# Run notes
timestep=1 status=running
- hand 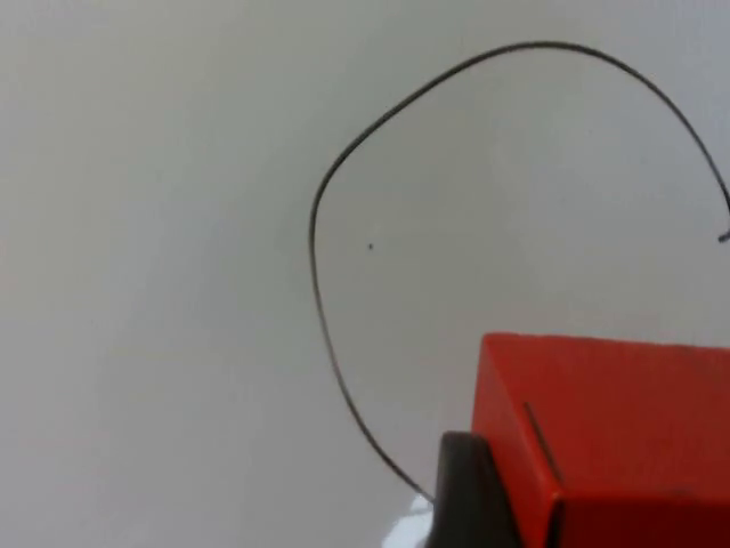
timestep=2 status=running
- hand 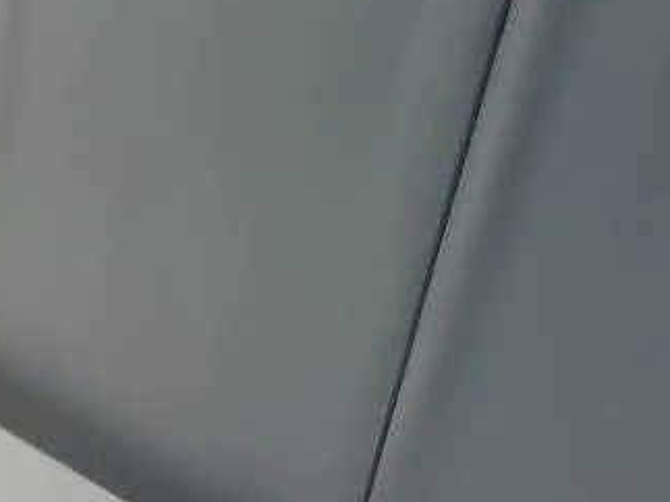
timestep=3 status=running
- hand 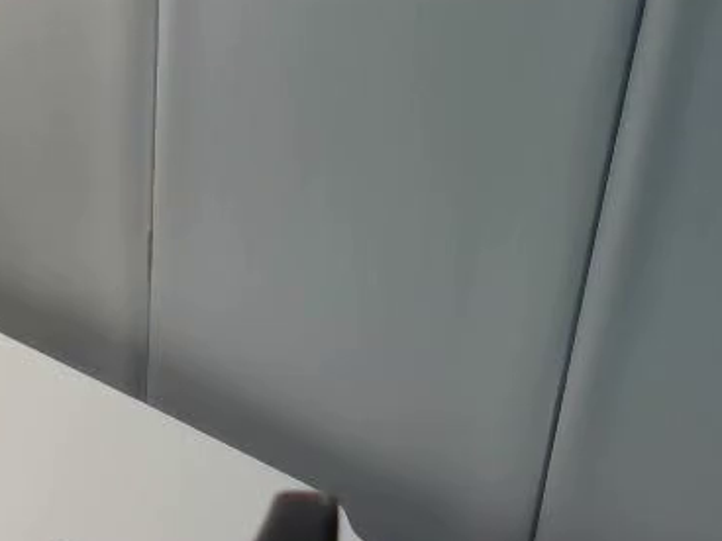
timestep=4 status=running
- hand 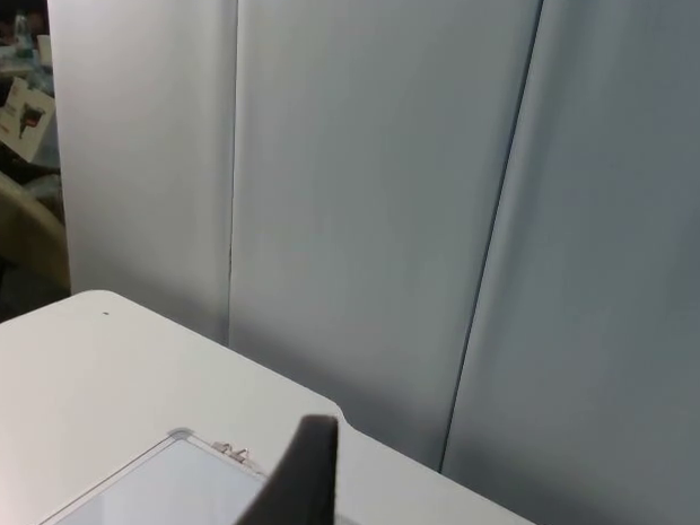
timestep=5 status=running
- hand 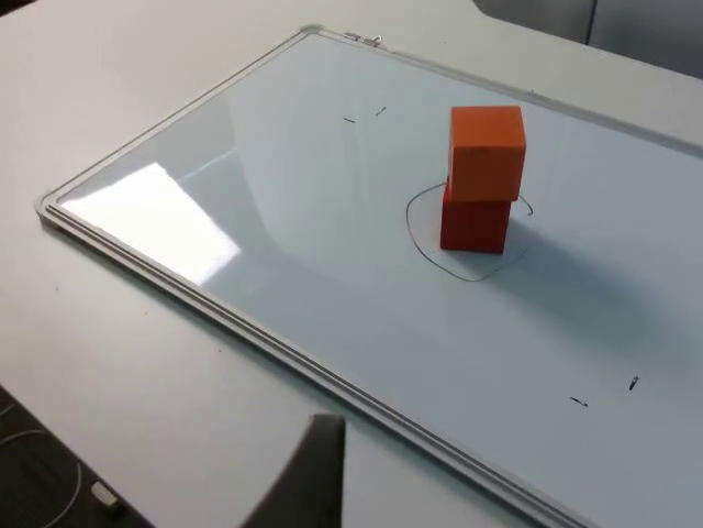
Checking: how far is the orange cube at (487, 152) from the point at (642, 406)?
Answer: 19.5 cm.
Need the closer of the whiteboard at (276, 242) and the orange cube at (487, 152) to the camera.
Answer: The orange cube.
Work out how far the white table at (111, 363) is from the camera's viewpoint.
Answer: 48.6 cm.
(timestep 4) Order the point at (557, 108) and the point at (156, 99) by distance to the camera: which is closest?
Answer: The point at (557, 108).
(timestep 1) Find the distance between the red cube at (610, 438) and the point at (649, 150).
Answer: 10.7 cm.
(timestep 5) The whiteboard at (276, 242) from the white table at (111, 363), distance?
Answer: 15.9 cm.
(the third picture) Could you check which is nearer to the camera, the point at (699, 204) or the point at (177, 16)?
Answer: The point at (699, 204).
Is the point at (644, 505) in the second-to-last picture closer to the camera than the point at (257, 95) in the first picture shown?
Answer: No.
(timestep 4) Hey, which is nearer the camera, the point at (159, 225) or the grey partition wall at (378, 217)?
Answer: The grey partition wall at (378, 217).
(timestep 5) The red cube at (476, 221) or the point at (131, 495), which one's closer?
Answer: The point at (131, 495).
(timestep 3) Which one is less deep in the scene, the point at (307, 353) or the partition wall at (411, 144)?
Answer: The partition wall at (411, 144).
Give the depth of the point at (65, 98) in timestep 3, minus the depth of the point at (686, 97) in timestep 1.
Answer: 85.7 cm.
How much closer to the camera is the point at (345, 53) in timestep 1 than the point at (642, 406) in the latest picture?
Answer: 25.9 cm.
